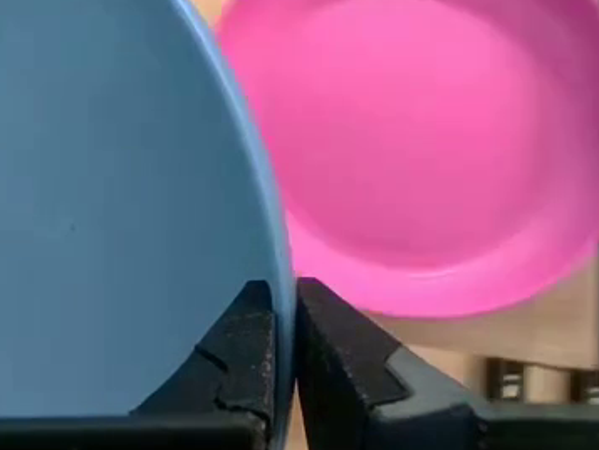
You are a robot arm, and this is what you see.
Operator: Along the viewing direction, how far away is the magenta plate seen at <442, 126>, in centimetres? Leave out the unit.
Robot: 27.7
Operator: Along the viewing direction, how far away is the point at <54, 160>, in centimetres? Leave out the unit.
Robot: 14.3
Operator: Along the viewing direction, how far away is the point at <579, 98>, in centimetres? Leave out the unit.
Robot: 27.1
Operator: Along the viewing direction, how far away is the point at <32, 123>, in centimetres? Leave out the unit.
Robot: 14.4
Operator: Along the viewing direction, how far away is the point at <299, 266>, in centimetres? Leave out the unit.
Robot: 25.4
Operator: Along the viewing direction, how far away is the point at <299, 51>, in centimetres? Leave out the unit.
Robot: 28.1
